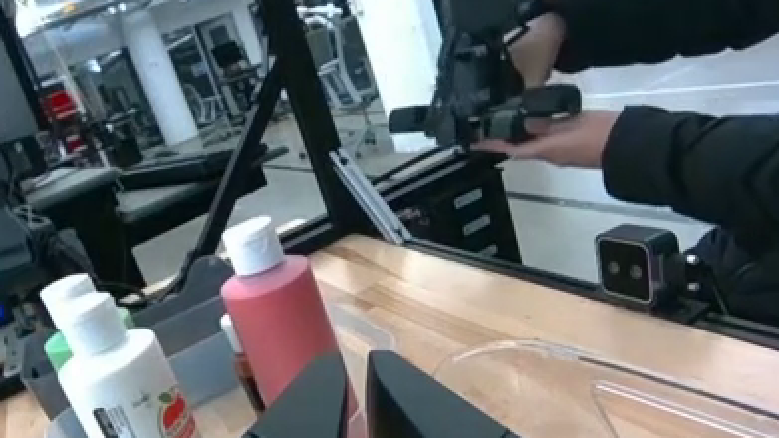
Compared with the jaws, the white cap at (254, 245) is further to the left in the image.
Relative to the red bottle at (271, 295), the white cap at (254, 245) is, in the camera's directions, 0.9 centimetres to the left, 2.5 centimetres up and 0.9 centimetres forward.
